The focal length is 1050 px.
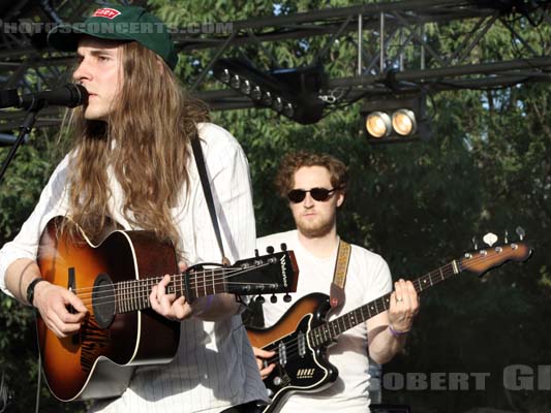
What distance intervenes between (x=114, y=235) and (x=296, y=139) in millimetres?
10072

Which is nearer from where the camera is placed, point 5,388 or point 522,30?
point 5,388

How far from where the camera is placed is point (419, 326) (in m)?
15.1

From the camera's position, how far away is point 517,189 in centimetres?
1594

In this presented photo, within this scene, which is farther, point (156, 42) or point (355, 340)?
point (355, 340)

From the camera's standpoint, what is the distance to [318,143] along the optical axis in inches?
513

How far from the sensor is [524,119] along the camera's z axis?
52.7 feet

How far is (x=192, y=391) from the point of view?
2754mm

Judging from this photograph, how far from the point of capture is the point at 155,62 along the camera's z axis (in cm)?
305

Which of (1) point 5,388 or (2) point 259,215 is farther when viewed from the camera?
(2) point 259,215

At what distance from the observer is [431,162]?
14327 mm

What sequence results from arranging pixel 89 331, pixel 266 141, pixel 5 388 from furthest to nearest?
1. pixel 266 141
2. pixel 5 388
3. pixel 89 331

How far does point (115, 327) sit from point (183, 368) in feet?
0.72

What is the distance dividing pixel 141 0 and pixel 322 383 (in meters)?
4.56

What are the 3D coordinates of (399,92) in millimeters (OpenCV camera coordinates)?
(1060, -976, 8984)

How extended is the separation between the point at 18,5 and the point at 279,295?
13.0 feet

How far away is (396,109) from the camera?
360 inches

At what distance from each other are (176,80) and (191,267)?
68cm

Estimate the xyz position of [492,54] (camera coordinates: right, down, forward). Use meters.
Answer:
(2.89, -2.03, 13.98)

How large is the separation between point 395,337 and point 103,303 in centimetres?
246

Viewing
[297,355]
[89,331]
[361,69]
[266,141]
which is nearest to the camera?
[89,331]

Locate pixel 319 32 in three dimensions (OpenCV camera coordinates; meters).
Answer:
(0.38, -1.47, 8.88)

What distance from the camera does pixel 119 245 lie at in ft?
9.34
